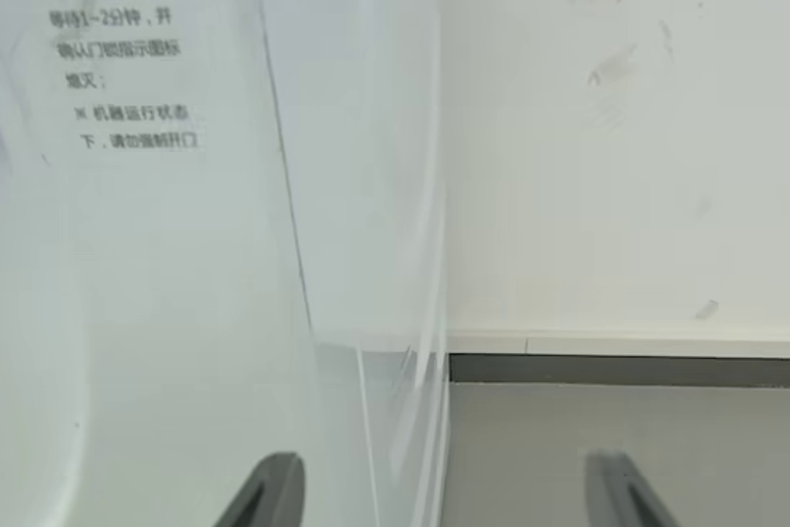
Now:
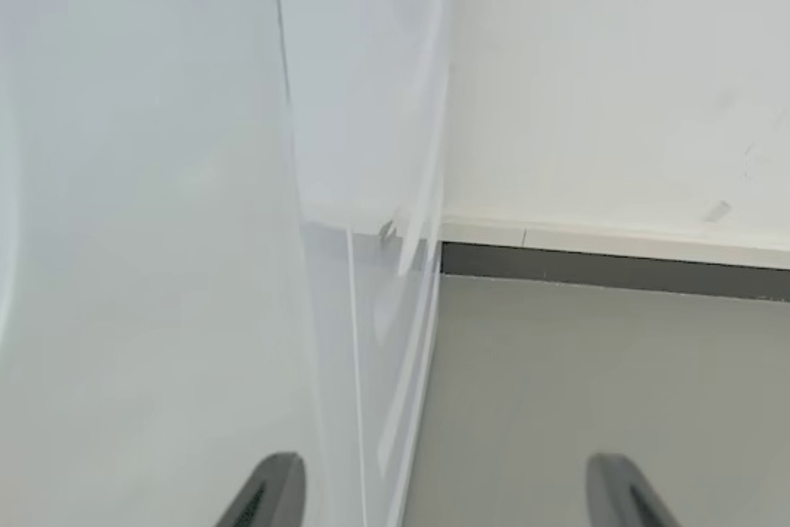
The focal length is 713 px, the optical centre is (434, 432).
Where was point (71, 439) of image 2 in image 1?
out of view
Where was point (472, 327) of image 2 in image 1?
[484, 434]
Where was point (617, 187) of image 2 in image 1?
[611, 295]
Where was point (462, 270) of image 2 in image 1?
[469, 377]
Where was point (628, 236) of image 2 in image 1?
[626, 338]
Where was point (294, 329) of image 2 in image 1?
[323, 495]
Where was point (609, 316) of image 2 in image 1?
[615, 414]
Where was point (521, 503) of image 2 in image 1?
out of view
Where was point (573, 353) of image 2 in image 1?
[583, 453]
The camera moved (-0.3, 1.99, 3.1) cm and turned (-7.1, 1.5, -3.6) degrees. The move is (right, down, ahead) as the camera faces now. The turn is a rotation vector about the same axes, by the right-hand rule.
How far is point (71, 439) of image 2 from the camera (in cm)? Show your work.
Same point in image 1: out of view, so can't triangulate
Depth ≈ 26.4 cm
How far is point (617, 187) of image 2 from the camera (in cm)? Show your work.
Same point in image 1: (611, 295)
Lens distortion: small
Without the rotation = (611, 295) rotated by (7.1, -1.5, 3.6) degrees = (608, 213)
Shift in y = 213 - 187 = 26 px
Pixels from centre = 213 - 432 = -219 px
Depth = (focal length × move down - pixels from centre × move ahead) / shift = (713 × 1.99 - (-219) × 3.1) / 26 = (1418.87 - (-678.9)) / 26 = 2097.77 / 26 = 80.7 cm
